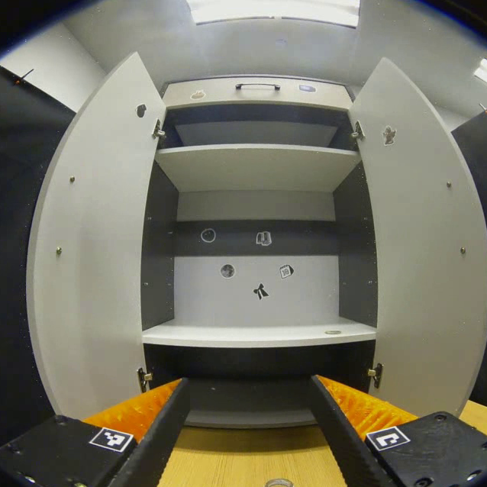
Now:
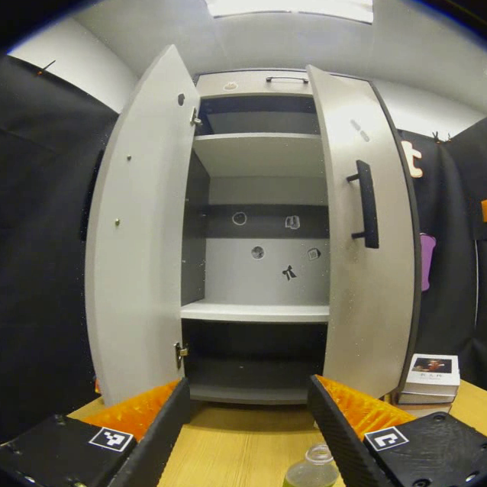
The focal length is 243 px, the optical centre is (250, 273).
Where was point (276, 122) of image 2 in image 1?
[247, 133]
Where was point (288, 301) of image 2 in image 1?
[259, 323]
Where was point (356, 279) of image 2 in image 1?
moved
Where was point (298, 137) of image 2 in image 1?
[269, 148]
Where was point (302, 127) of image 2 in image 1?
[275, 137]
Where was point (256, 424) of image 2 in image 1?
[231, 448]
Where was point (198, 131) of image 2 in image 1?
[161, 144]
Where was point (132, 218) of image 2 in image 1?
[77, 242]
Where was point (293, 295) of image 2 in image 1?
[264, 315]
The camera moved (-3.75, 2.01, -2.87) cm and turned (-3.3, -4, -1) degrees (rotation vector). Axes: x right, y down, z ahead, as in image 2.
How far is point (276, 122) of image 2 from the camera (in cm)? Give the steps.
Match in image 1: (247, 133)
Lens distortion: too large to triangulate
Depth ~ 59.6 cm
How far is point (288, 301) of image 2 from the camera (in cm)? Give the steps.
Match in image 1: (259, 323)
Lens distortion: too large to triangulate
Depth ~ 70.6 cm
